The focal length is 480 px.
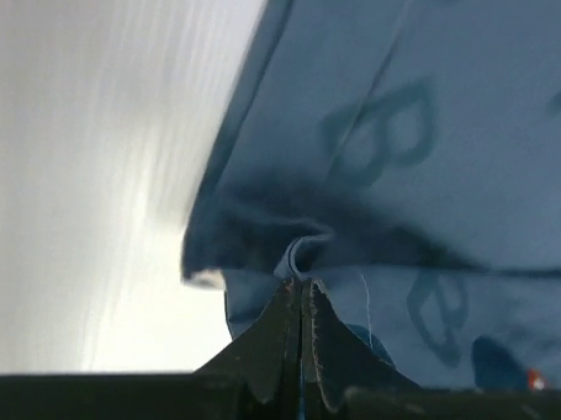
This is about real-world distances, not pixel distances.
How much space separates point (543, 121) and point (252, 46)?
0.496 feet

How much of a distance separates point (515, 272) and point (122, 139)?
0.774 feet

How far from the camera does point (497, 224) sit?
265 millimetres

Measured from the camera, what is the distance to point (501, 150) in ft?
0.79

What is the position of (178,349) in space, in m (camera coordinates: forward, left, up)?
(0.270, 0.057, -0.078)

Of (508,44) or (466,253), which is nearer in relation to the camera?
(508,44)

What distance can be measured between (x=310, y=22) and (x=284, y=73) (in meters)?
0.02

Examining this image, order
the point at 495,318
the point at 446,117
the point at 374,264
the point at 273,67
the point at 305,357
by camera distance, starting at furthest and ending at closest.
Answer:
the point at 495,318
the point at 374,264
the point at 446,117
the point at 273,67
the point at 305,357

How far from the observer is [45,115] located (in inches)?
7.47

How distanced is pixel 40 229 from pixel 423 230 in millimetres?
186

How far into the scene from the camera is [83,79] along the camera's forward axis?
0.608ft

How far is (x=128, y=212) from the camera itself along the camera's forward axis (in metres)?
0.22

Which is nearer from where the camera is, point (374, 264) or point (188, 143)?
point (188, 143)

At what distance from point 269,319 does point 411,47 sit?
14.6 centimetres

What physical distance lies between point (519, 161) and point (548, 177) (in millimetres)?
24

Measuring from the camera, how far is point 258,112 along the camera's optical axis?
203 mm

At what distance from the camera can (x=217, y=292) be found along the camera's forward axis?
253 millimetres

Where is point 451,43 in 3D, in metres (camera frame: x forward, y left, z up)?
(0.206, -0.074, 0.072)

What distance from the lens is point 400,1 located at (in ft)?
0.63

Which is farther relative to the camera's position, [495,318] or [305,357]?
[495,318]

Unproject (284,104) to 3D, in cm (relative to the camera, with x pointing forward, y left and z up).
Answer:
(20.3, -0.2, 4.4)

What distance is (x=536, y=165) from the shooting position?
0.819ft

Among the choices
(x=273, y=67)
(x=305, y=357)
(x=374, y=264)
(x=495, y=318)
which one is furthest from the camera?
(x=495, y=318)
